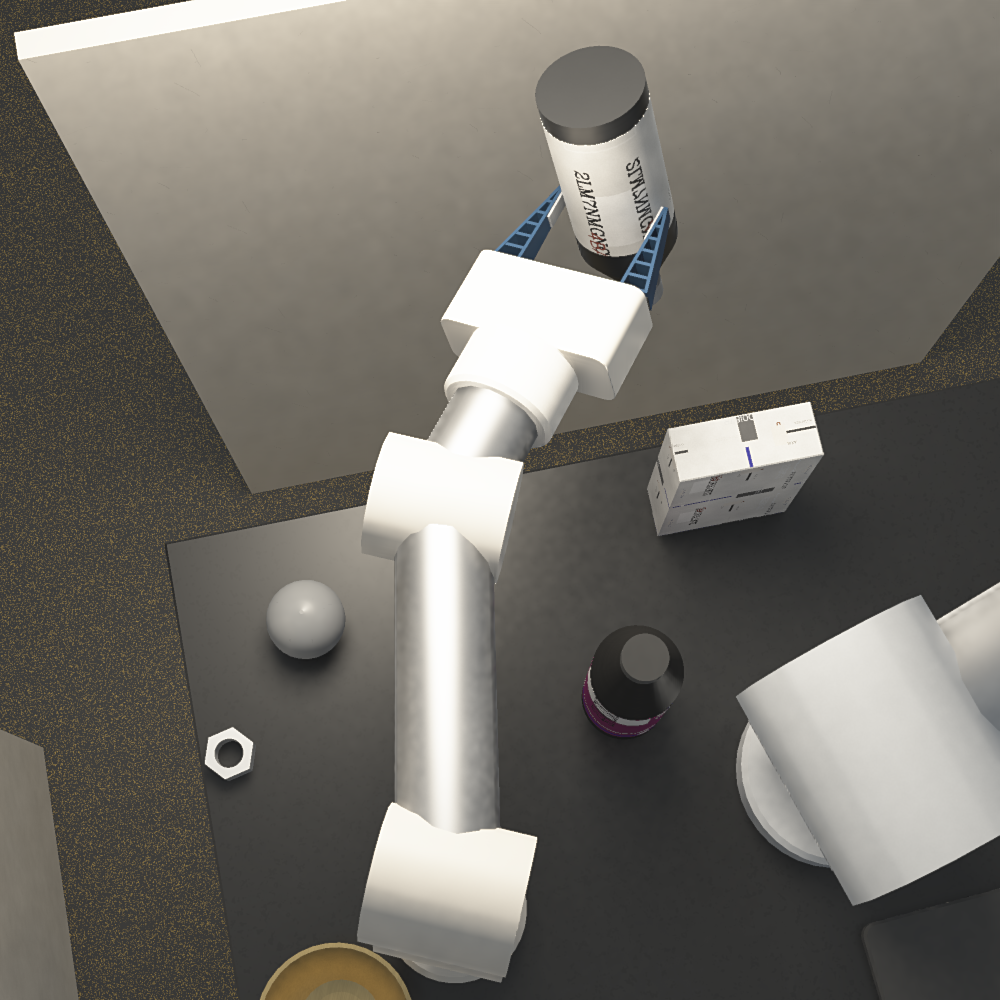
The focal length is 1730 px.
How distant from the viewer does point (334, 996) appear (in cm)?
120.0

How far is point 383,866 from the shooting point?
35.29 inches

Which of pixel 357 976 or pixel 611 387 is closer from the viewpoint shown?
pixel 611 387

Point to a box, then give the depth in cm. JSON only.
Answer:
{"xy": [733, 468], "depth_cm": 113.5}

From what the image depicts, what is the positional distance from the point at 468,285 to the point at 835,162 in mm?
615

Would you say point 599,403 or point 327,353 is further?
point 599,403

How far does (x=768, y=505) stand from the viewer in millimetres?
1258

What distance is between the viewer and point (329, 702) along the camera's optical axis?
1.25 metres

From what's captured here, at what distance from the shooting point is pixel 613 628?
4.164ft

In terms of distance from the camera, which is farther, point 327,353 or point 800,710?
point 327,353

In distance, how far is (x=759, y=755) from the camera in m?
1.21

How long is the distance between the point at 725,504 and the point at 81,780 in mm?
1192

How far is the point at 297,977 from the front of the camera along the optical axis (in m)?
1.19

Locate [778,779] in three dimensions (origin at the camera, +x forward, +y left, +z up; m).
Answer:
(1.208, -0.195, -0.196)

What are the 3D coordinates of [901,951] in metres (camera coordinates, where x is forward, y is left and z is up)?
(1.202, -0.280, -0.314)

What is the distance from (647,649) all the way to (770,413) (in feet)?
0.61

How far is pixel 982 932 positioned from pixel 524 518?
43.8cm

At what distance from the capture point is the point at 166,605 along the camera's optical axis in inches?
86.49
